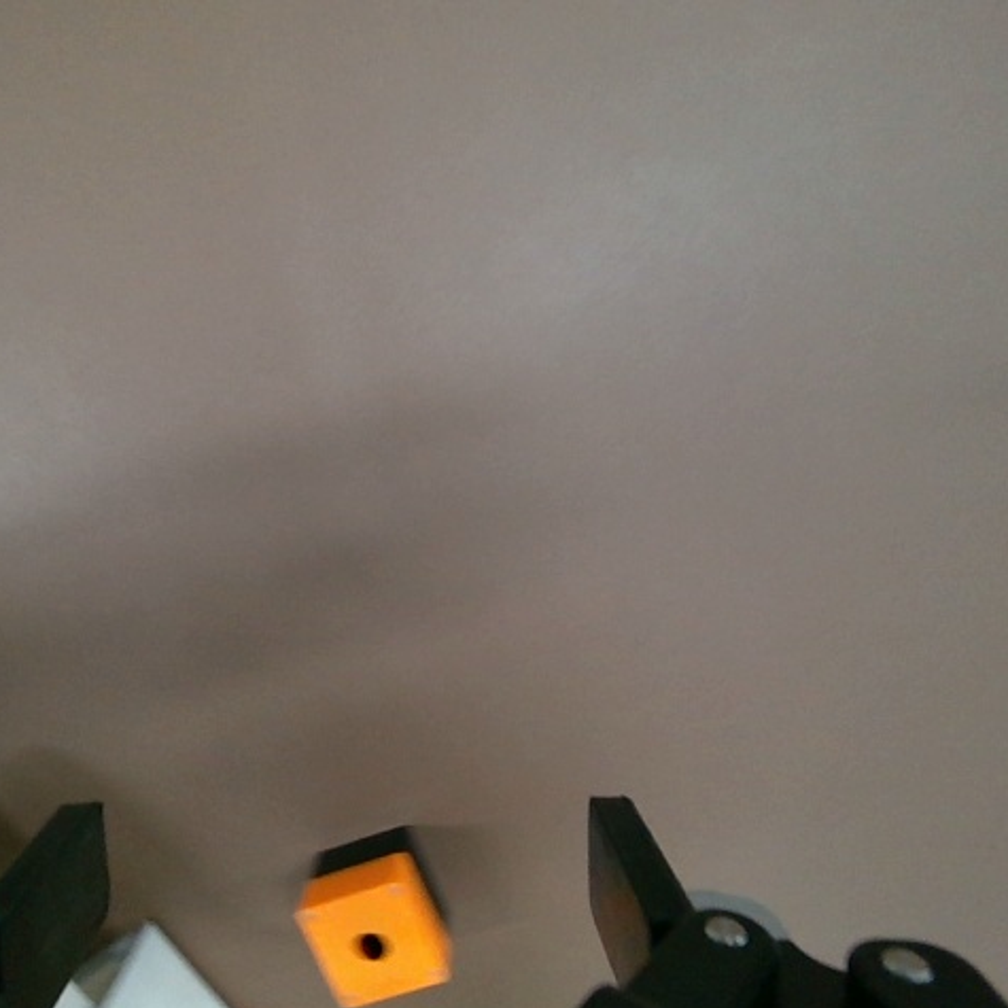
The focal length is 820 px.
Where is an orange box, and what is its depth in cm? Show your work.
Pixel: (370, 917)
Edge pixels: (308, 942), (435, 900)
Span in pixels = √((435 - 308)² + (942 - 900)²) = 134 px
True span ≈ 8.7 cm
Distance = focal length × true span / span in pixels = 820 × 8.7 / 134 = 53.2 cm
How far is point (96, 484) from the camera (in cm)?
54.1
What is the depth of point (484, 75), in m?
0.465
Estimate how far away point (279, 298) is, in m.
0.503
